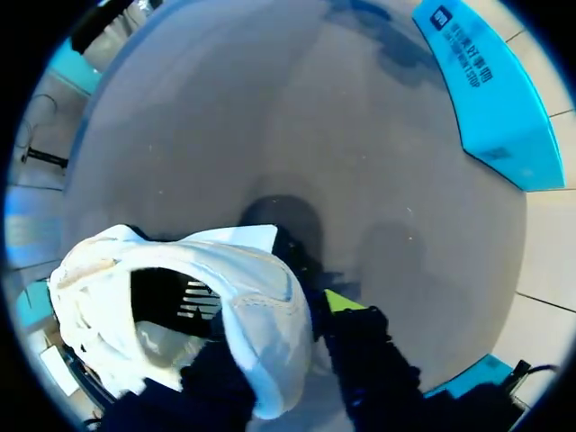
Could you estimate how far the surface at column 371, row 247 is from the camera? around 15.8 cm
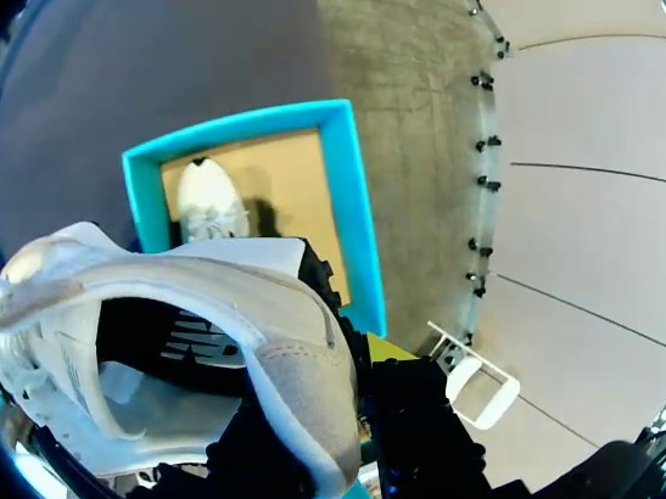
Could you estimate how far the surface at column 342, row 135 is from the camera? around 33.4 cm
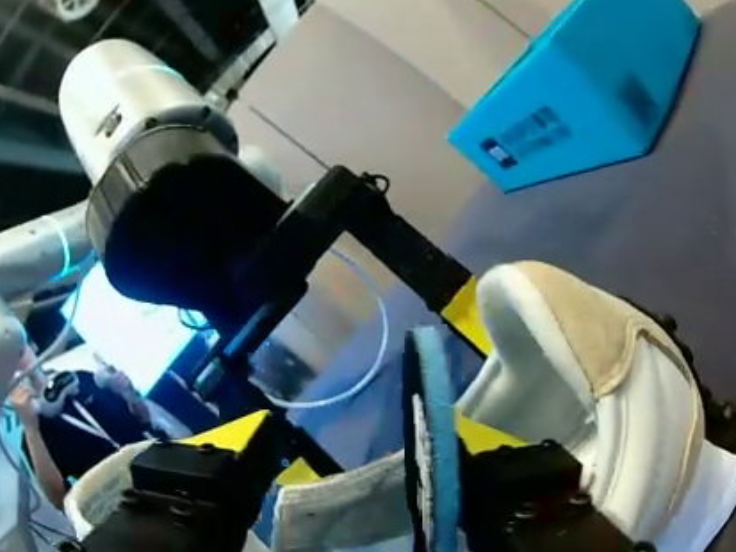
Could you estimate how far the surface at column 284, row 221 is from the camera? around 15.9 cm
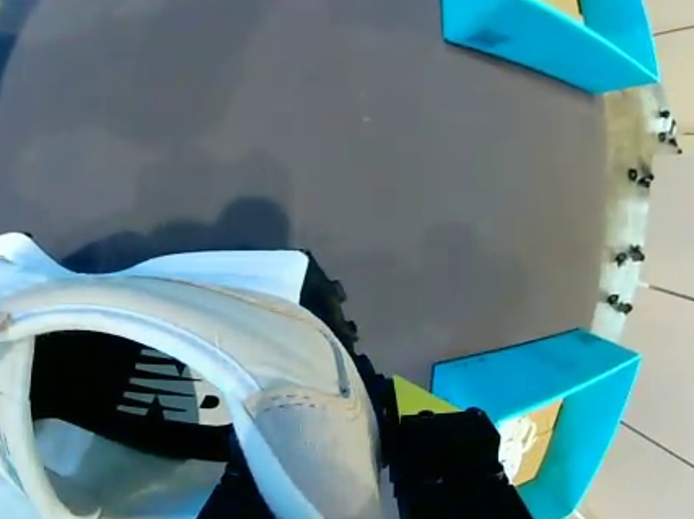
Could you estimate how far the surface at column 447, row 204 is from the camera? around 38.2 cm
